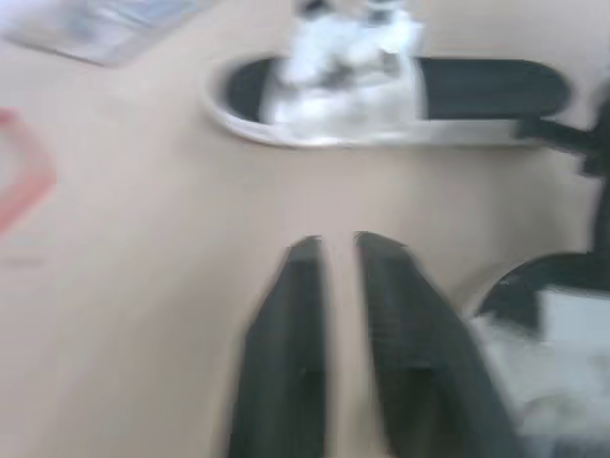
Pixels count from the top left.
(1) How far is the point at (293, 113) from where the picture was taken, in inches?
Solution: 11.0 in
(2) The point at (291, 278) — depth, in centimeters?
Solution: 7.4 cm
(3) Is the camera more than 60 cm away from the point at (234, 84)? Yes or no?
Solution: no
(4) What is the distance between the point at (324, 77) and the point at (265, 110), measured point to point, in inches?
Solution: 2.0 in
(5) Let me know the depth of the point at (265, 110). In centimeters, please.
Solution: 28.9 cm
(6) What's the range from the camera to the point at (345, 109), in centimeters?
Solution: 27.4 cm
